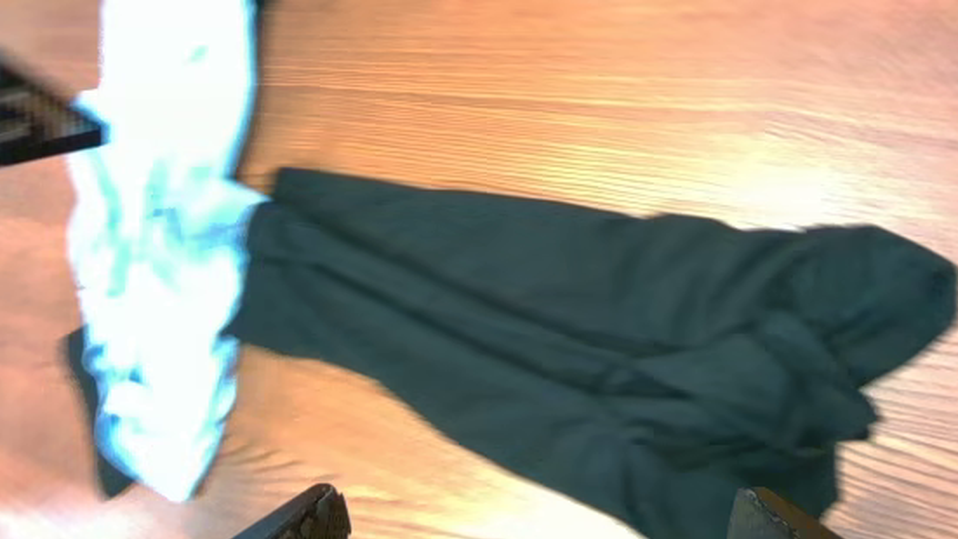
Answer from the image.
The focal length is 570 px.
the dark fabric at (640, 355) lateral offset: Right by 77 mm
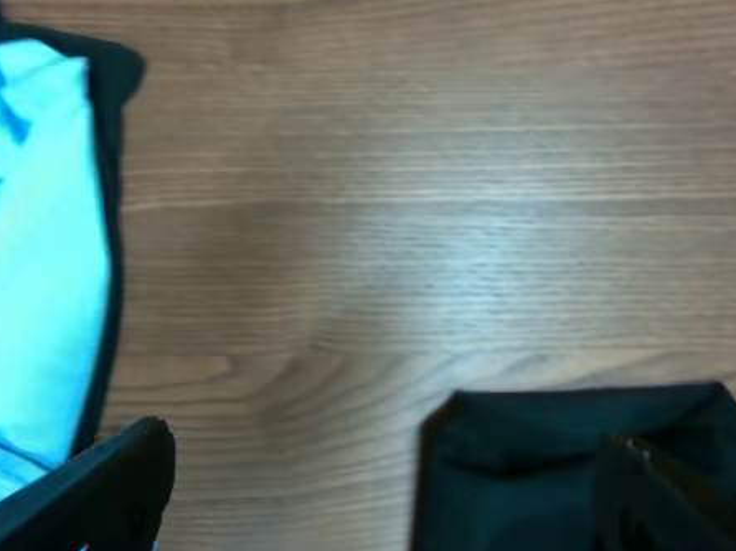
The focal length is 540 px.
the dark fabric at (510, 444) lateral offset: Right by 73 mm
